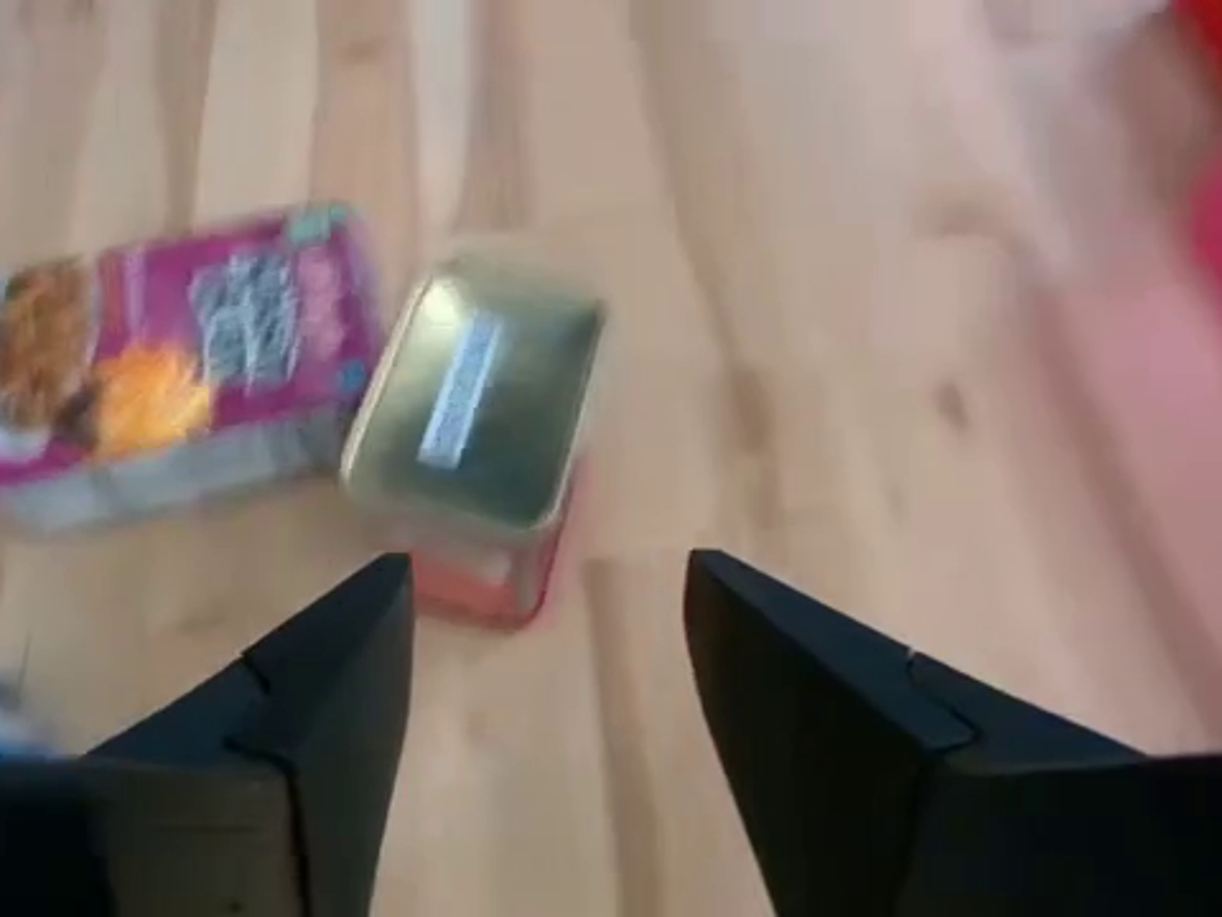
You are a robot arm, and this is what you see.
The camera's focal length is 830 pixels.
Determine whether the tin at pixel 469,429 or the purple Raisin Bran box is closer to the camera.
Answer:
tin
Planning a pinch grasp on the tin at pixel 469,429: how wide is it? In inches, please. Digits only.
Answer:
2.0
